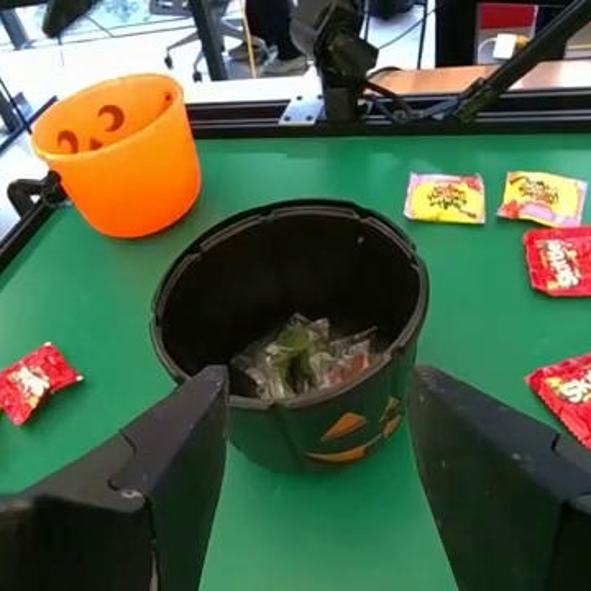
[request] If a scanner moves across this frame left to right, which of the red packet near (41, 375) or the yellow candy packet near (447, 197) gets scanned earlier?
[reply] the red packet
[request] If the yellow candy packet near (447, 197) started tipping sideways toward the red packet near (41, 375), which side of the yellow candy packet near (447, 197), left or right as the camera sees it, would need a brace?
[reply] left
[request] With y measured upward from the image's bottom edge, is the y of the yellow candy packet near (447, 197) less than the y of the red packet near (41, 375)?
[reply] no
